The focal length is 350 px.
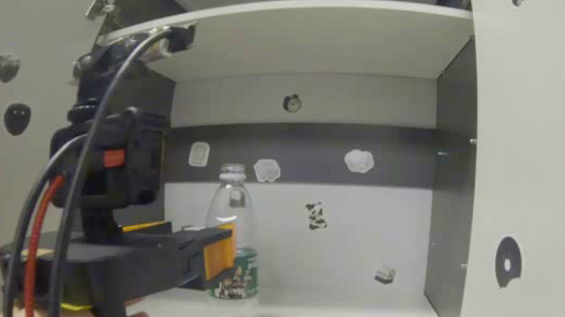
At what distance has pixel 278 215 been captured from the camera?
2.017ft

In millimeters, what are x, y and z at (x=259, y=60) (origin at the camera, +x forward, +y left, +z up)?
(588, 47, 199)

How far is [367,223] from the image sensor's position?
1.910 feet

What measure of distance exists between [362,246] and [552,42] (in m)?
0.50

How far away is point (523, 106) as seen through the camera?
0.21 meters

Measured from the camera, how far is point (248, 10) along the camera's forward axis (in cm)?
40.5

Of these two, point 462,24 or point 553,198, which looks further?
point 462,24

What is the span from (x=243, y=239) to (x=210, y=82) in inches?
16.28

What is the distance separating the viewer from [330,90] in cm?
63.8

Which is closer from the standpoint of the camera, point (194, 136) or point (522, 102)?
point (522, 102)

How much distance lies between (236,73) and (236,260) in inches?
16.70

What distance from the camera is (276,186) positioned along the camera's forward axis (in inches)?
24.58

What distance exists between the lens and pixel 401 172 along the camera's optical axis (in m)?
0.59

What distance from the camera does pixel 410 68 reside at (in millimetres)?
566

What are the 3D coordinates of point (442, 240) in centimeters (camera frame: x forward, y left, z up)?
(46.9, -24.4, -13.6)

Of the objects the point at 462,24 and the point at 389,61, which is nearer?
the point at 462,24

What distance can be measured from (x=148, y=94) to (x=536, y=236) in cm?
62.8

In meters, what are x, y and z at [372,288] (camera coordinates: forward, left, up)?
(0.560, -0.160, -0.265)

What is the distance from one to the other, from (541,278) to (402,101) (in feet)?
1.65

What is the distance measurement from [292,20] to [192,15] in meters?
0.13

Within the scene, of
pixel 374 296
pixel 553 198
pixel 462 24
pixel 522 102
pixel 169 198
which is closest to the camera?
pixel 553 198

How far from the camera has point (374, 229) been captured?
57.8 centimetres

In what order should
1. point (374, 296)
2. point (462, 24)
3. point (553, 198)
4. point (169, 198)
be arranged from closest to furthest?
1. point (553, 198)
2. point (462, 24)
3. point (374, 296)
4. point (169, 198)
